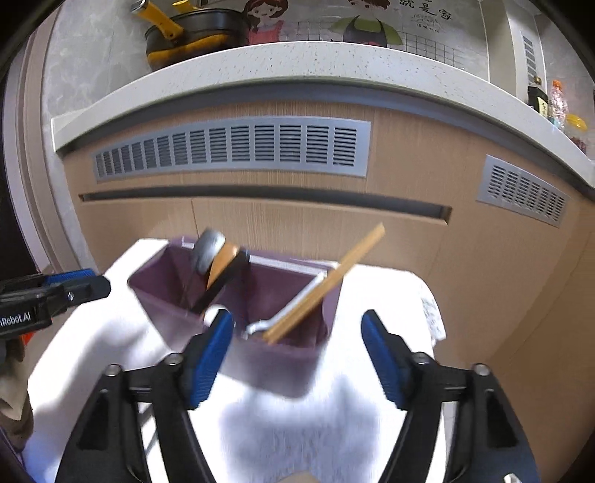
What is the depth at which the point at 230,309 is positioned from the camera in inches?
7.92

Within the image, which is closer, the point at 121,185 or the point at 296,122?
the point at 296,122

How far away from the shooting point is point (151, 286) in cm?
20.3

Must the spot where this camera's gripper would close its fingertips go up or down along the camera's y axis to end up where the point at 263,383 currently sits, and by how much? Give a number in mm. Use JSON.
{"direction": "down", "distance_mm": 83}

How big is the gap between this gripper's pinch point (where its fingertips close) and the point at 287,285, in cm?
7.6

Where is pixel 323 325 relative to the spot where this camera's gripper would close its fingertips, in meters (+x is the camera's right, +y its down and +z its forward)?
(0.018, 0.014, 0.024)

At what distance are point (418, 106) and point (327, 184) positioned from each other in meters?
0.177

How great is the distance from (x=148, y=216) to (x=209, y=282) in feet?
1.081

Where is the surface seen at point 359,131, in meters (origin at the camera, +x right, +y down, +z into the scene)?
(0.084, -0.161, 0.267)

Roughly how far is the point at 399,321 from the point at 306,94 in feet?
1.068

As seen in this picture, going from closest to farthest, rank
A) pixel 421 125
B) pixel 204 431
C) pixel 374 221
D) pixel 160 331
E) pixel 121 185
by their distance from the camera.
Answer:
1. pixel 204 431
2. pixel 160 331
3. pixel 421 125
4. pixel 374 221
5. pixel 121 185

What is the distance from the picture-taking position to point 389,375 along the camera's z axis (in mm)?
75

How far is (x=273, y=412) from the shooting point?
0.178 meters

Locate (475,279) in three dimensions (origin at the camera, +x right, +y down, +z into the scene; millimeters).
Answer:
(356, 54, 350)

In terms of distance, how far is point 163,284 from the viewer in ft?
0.721

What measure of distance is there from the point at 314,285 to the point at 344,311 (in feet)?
0.401

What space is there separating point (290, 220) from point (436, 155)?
246 mm

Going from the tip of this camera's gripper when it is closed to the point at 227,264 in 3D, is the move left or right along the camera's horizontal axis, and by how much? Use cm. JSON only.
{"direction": "left", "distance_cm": 6.0}

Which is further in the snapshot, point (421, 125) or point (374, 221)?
point (374, 221)

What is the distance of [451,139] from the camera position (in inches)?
9.43

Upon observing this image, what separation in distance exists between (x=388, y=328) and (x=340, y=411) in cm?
12.6

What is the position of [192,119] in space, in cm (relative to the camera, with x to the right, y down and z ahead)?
(-16.3, -20.7, 28.7)

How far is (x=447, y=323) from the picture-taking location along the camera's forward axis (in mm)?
425

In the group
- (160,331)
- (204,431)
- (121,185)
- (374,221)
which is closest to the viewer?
(204,431)

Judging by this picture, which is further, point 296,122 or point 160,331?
point 296,122

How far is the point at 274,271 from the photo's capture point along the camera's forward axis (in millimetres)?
202

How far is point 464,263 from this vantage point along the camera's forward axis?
0.338 meters
